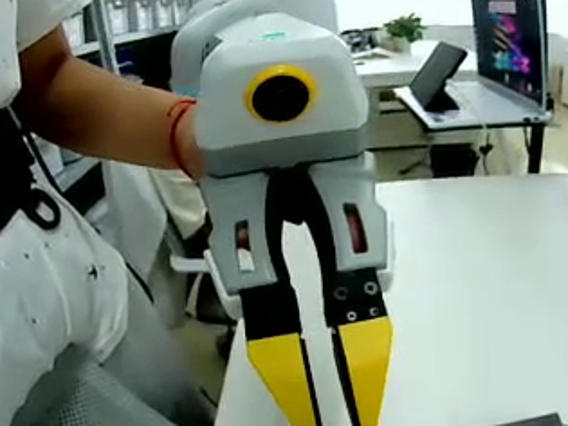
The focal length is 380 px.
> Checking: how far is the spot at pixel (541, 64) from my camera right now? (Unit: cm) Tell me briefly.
55.3 centimeters, roughly.
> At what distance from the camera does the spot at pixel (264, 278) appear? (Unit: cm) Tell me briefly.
15.1 centimeters from the camera.
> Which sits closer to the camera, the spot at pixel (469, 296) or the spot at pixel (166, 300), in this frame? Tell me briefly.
The spot at pixel (469, 296) is nearer.
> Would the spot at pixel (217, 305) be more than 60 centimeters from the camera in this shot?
Yes.
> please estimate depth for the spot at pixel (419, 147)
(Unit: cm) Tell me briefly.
287.9 centimeters from the camera.
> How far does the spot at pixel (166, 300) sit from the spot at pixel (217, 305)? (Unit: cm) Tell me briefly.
roughly 16.3 centimeters
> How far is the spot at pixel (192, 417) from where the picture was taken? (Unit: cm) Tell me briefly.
The depth is 36.4 centimeters.
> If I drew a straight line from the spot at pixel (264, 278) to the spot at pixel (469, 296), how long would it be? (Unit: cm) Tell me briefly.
~32.9 centimeters
